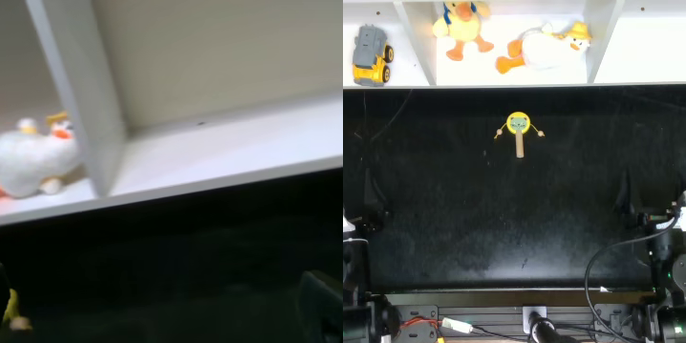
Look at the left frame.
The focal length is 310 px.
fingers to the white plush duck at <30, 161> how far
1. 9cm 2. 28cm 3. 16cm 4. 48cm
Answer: 2. 28cm
